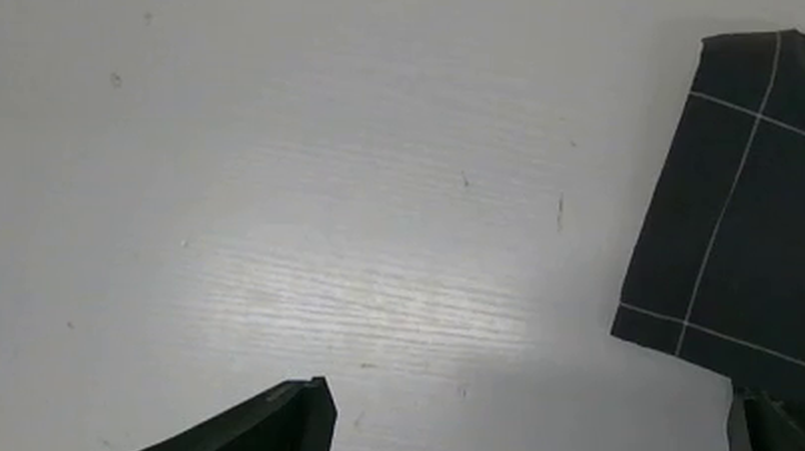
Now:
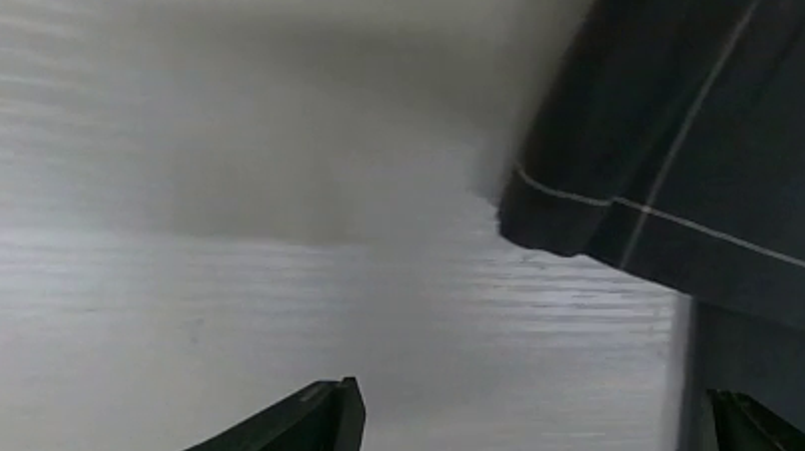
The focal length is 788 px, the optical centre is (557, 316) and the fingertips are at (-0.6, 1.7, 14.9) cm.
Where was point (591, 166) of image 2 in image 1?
[652, 293]
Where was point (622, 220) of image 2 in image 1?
[673, 327]
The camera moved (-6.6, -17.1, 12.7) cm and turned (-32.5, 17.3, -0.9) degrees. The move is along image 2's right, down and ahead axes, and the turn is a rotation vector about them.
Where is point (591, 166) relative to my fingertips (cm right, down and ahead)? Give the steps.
Same point in image 1: (652, 293)
Lens distortion: small
With the camera's turn undone = (652, 293) rotated by (32.5, -17.3, 0.9) degrees = (404, -226)
Disparity in y = -226 - 166 = -392 px
Pixels from centre = -226 - 316 = -542 px
Depth = (focal length × move down - pixels from centre × move ahead) / disparity = (788 × (-17.1) - (-542) × 12.7) / (-392) = (-13474.8 - (-6883.4)) / (-392) = -6591.4 / (-392) = 16.8 cm
Right of the camera = (x - centre x) × depth / focal length = (591 - 557) × 16.8 / 788 = 0.7 cm
Down from the camera = (y - centre y) × depth / focal length = (166 - 316) × 16.8 / 788 = -3.2 cm
Offset = (right, down, depth) - fingertips = (0.7, -3.2, 16.8) - (-0.6, 1.7, 14.9) = (1.3, -4.9, 1.9) cm
Between the fingers? no
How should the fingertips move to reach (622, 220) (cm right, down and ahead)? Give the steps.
Same point in image 1: (673, 327)
Lens distortion: small
With the camera's turn undone = (673, 327) rotated by (32.5, -17.3, 0.9) degrees = (429, -175)
Disparity in y = -175 - 220 = -395 px
Pixels from centre = -175 - 316 = -491 px
Depth = (focal length × move down - pixels from centre × move ahead) / disparity = (788 × (-17.1) - (-491) × 12.7) / (-395) = (-13474.8 - (-6235.7)) / (-395) = -7239.1 / (-395) = 18.3 cm
Right of the camera = (x - centre x) × depth / focal length = (622 - 557) × 18.3 / 788 = 1.5 cm
Down from the camera = (y - centre y) × depth / focal length = (220 - 316) × 18.3 / 788 = -2.2 cm
Offset = (right, down, depth) - fingertips = (1.5, -2.2, 18.3) - (-0.6, 1.7, 14.9) = (2.1, -3.9, 3.4) cm
Between the fingers? no
